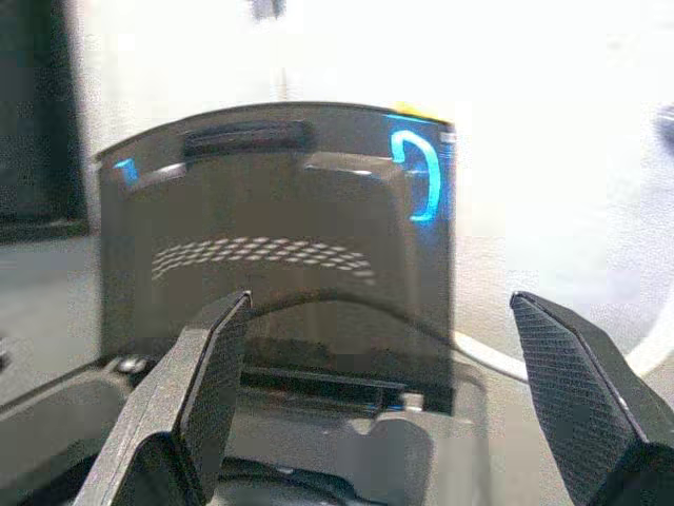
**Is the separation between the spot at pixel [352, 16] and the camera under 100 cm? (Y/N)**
Y

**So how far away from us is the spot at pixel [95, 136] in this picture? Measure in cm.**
74.1 cm

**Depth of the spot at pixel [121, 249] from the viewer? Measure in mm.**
516 mm

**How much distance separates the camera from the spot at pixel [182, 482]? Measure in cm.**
7.3 cm

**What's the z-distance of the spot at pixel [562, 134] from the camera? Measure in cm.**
52.7 cm

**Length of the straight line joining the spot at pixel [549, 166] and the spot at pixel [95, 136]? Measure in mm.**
724 mm

